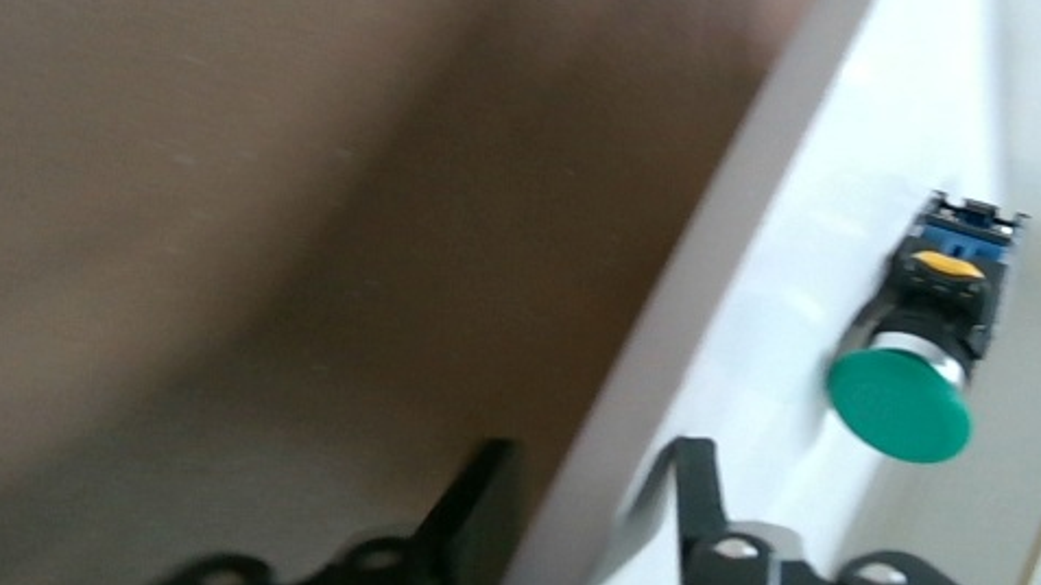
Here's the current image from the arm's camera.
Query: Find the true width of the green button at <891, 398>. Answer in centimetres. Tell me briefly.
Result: The estimated width of the green button at <891, 398> is 3.7 cm.
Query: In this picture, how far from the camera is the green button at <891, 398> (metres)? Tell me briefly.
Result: The distance between the lens and the green button at <891, 398> is 0.214 m.
